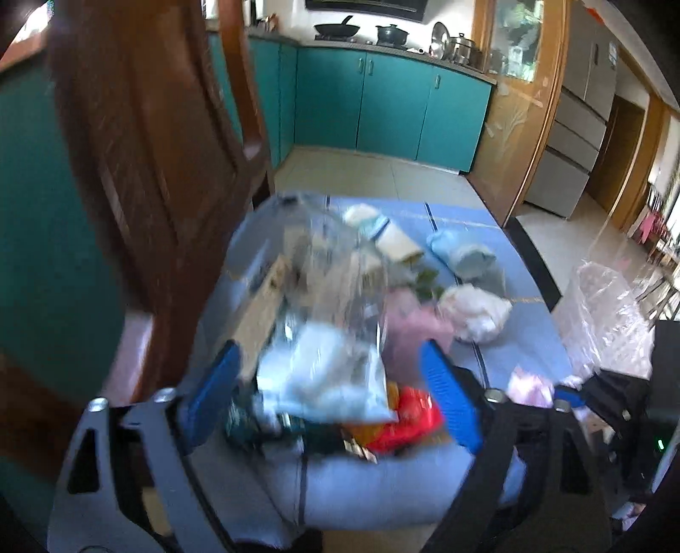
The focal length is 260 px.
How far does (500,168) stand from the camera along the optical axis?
48.46 inches

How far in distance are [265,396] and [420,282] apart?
0.705 feet

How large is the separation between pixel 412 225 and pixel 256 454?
348mm

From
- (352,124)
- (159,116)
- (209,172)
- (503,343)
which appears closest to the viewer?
(159,116)

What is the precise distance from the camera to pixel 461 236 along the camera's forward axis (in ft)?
0.947

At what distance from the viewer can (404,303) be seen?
0.205m

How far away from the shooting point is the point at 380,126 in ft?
4.907

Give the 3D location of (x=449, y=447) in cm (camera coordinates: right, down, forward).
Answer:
(10.0, 14.5, 16.6)

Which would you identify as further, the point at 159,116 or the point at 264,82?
the point at 264,82

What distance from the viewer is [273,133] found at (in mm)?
1157

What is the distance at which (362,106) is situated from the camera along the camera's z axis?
4.612 ft

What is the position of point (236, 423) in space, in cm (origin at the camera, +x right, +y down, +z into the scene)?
(-6.3, 10.0, 14.6)

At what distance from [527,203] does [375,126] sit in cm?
130.5

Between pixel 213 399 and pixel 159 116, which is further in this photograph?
pixel 159 116

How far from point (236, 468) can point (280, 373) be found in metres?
0.084

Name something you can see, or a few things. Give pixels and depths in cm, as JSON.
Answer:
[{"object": "pale plastic packet", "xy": [327, 383], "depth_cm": 14.6}]

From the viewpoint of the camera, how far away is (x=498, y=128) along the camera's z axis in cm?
118.7

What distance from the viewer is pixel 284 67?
103.6 centimetres
